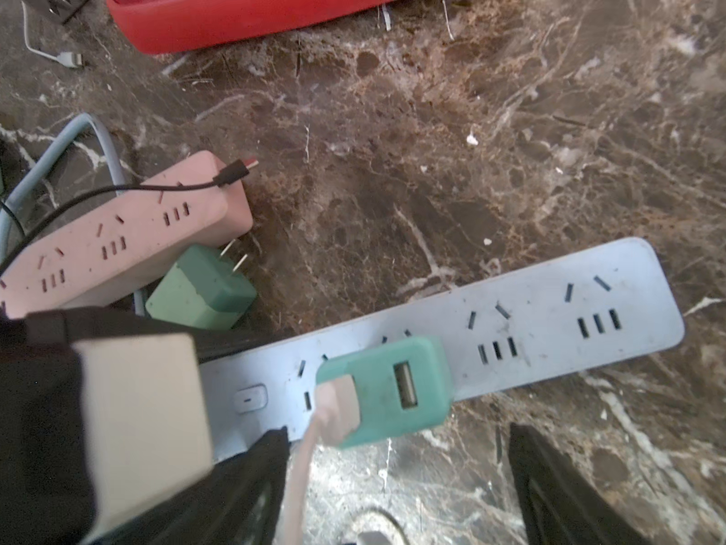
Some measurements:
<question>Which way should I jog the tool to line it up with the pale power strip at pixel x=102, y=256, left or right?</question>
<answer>Left.</answer>
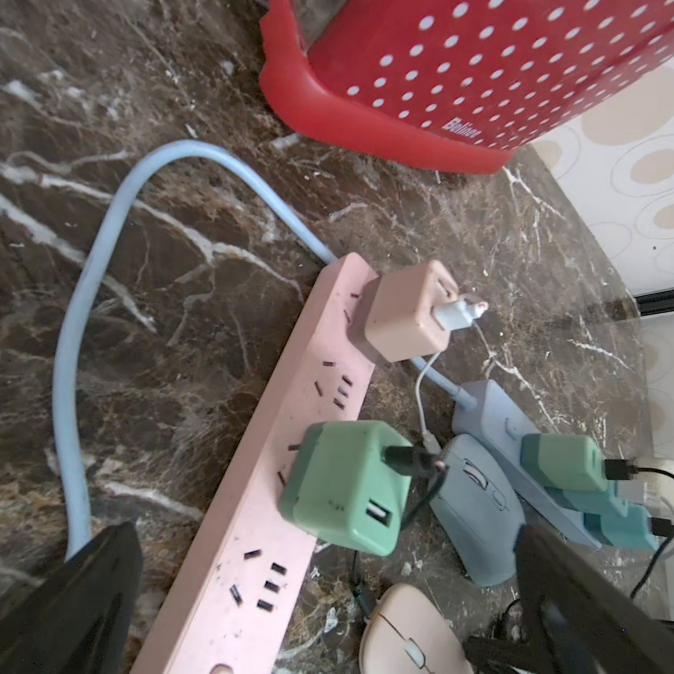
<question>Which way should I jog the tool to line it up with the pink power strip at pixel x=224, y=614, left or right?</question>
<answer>Left.</answer>
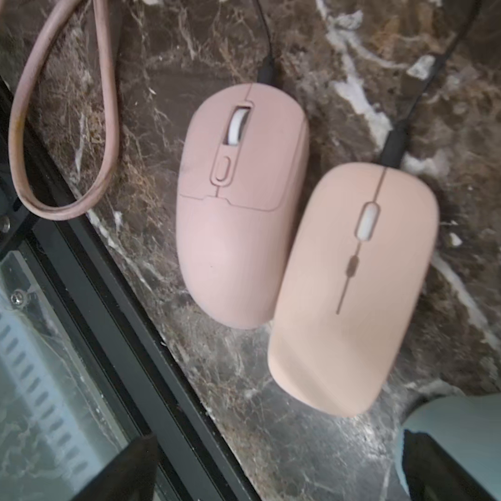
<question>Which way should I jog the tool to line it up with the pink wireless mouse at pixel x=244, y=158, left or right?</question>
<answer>Left.</answer>
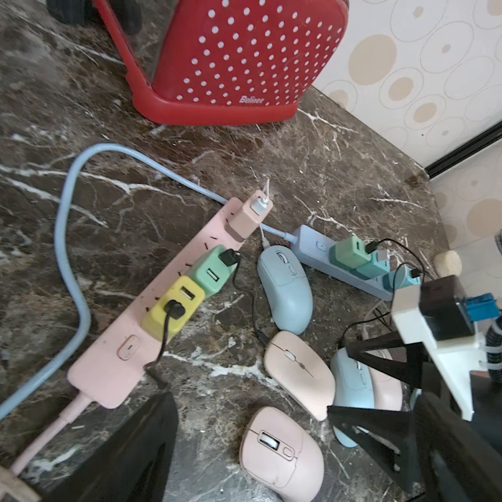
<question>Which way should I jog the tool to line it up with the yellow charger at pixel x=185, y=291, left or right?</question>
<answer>Left.</answer>
